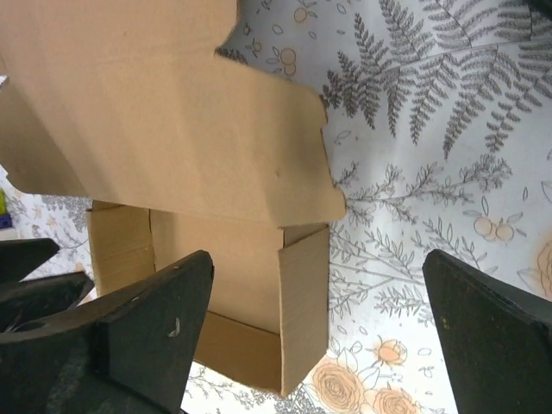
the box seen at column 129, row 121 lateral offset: 3.9 inches left.
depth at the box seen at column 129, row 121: 7.6 inches.
